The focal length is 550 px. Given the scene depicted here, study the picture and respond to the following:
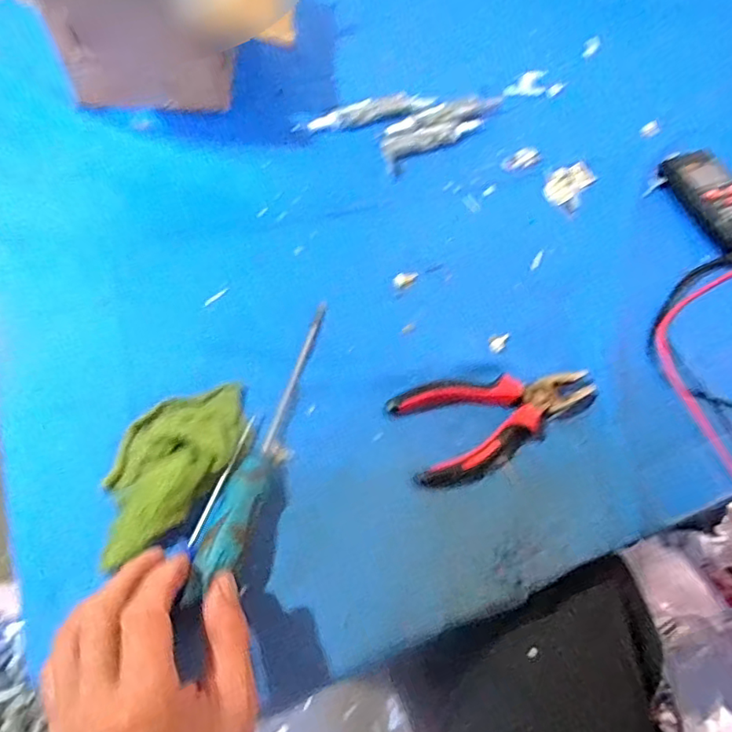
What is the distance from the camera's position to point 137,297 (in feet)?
1.544

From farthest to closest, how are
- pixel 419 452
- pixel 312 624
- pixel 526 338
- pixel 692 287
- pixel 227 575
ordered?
pixel 692 287, pixel 526 338, pixel 419 452, pixel 312 624, pixel 227 575

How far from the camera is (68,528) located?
37.5 cm

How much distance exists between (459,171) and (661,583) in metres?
0.780

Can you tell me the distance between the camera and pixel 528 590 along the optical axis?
14.66 inches

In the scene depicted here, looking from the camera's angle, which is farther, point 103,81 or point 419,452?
point 103,81

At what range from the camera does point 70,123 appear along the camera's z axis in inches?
21.42

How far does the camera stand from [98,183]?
524 mm

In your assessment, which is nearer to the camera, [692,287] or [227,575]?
[227,575]

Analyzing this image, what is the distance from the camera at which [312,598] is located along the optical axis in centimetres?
36.6

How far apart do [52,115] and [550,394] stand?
535 millimetres

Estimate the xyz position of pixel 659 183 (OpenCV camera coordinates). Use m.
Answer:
(0.291, -0.181, 0.551)

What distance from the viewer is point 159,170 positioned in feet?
1.773

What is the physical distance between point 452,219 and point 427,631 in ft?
1.160

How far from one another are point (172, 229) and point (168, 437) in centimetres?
21.8

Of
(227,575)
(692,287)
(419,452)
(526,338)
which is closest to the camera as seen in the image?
(227,575)

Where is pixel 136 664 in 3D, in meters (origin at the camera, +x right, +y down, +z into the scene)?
(-0.106, 0.137, 0.255)

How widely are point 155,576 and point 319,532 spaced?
126mm

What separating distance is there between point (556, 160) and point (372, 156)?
7.37 inches

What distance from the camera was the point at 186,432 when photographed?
390 mm

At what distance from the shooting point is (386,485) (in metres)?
0.404

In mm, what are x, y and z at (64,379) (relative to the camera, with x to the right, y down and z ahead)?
(-230, 11, 424)
